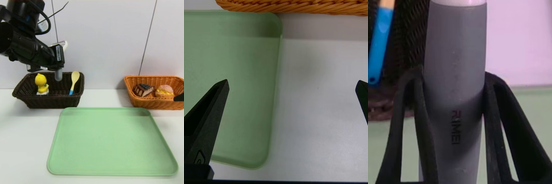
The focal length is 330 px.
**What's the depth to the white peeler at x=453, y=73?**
3.4 inches

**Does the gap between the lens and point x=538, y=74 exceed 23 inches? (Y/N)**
N

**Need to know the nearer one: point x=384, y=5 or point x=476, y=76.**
point x=476, y=76

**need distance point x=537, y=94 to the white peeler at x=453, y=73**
13.5 inches

